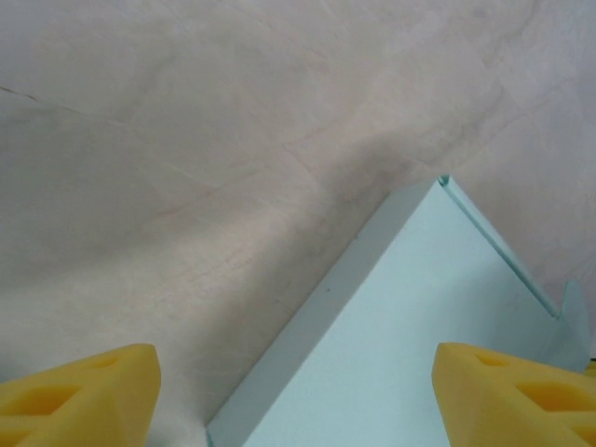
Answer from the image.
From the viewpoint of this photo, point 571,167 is 10.7 in away.
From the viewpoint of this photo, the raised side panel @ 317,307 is 6.5 in away.
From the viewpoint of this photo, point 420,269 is 6.3 in away.
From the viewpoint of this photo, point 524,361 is 3.0 in away.
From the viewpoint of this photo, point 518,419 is 2.4 in away.
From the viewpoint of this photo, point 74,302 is 5.7 in away.
